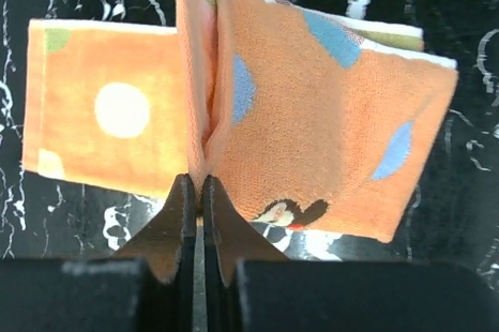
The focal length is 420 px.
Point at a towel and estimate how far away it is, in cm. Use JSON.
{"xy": [313, 110], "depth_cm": 22.2}
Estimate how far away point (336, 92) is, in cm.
22.5
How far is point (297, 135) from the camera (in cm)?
22.0
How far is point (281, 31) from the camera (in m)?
0.212
